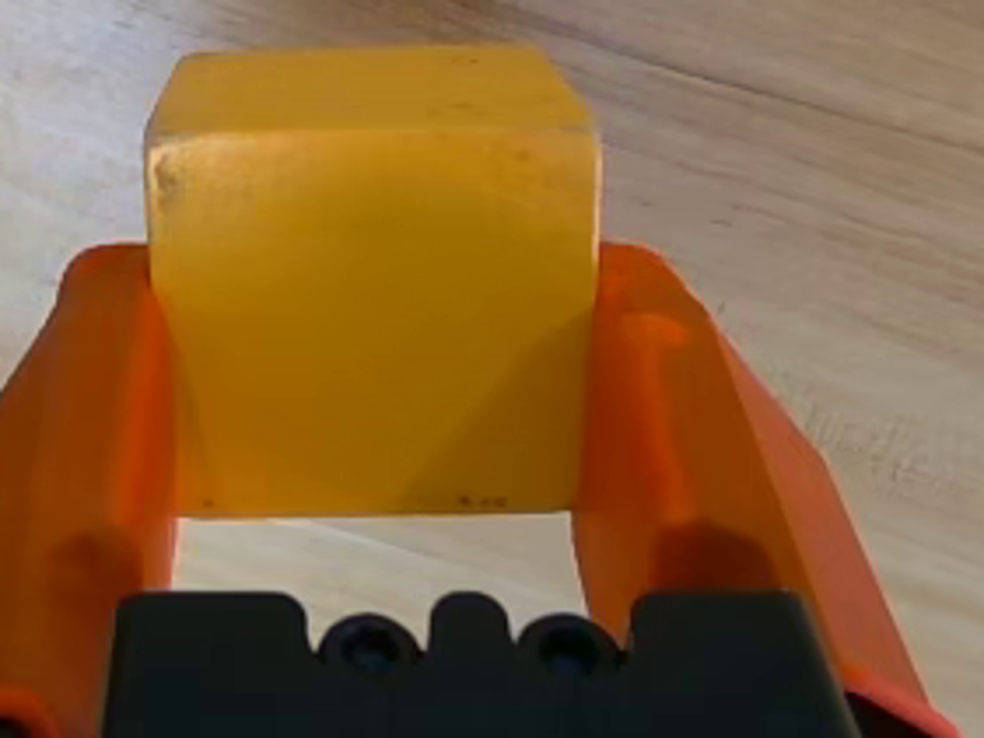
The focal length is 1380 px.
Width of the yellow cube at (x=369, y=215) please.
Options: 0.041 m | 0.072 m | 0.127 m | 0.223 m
0.041 m
